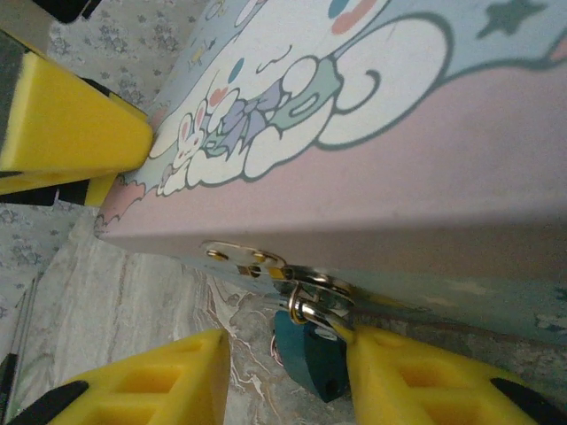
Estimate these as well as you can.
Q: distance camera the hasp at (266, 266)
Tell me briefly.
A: Somewhere near 6.7 cm.
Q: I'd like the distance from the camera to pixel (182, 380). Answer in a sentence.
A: I'd estimate 6.5 cm.
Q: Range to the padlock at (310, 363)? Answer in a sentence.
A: That's 9.0 cm.
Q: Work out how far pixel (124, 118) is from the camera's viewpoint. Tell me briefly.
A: Maybe 11.0 cm.
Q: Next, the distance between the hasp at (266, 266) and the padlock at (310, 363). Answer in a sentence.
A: It comes to 3.9 cm.
